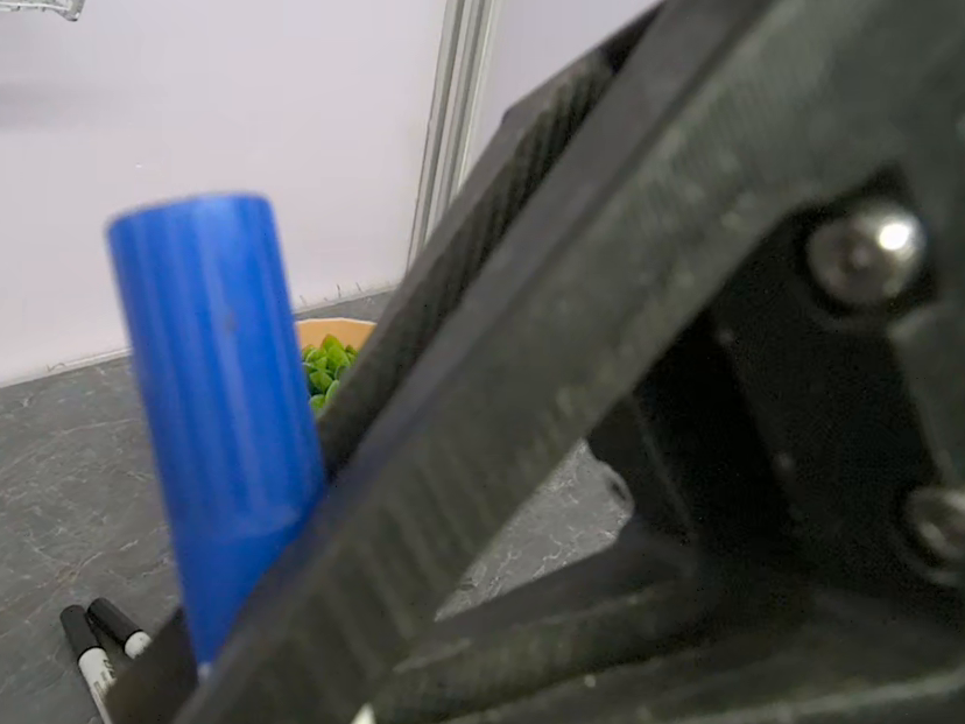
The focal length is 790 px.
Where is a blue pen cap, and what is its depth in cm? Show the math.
Pixel: (197, 250)
Endpoints: (152, 440), (308, 409)
Size in pixels = √((308 - 152)² + (440 - 409)²) = 159 px
Actual size ≈ 1.3 cm
Distance = focal length × actual size / size in pixels = 790 × 1.3 / 159 = 6.5 cm
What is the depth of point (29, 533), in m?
0.487
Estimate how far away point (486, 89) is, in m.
0.809
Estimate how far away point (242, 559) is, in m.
0.067
